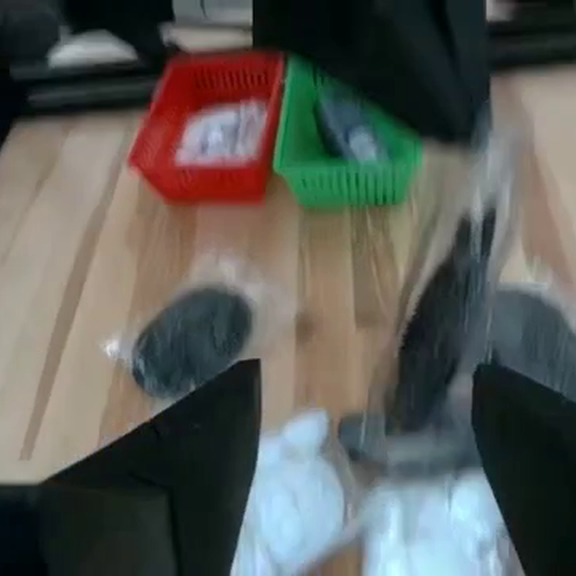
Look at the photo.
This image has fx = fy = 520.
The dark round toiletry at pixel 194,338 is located 28.5 centimetres from the end effector's fingertips.
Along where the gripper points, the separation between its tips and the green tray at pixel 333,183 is 31.7 centimetres.
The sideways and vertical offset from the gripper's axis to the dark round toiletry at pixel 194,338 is 10.1 centimetres to the left and 10.9 centimetres down.
